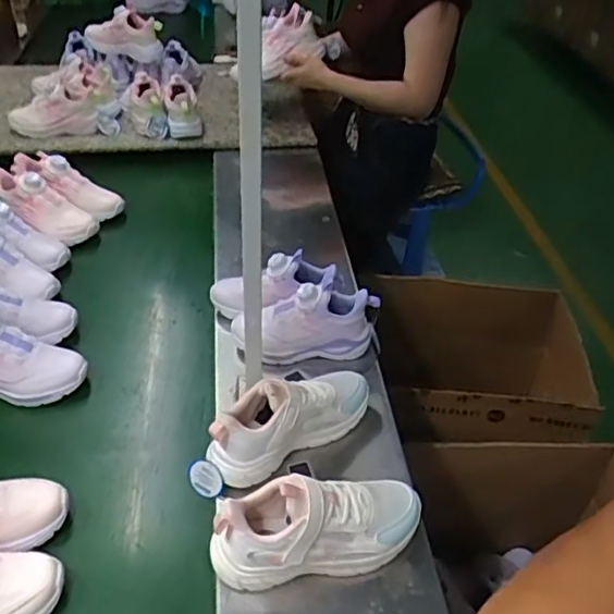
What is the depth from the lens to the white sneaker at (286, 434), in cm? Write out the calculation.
Edges: (207, 460), (360, 374)
True size across the view ≈ 21.8 cm
Size in pixels = √((360 − 207)² + (460 − 374)²) = 176 px
Focal length ≈ 640 px
Depth = focal length × true size ÷ size in pixels = 640 × 21.8 ÷ 176 = 79.3 cm
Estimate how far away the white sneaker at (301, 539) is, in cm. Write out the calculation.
Edges: (210, 543), (420, 509)
True size across the view ≈ 22.7 cm
Size in pixels = √((420 − 210)² + (543 − 509)²) = 213 px
Depth = focal length × true size ÷ size in pixels = 640 × 22.7 ÷ 213 = 68.2 cm
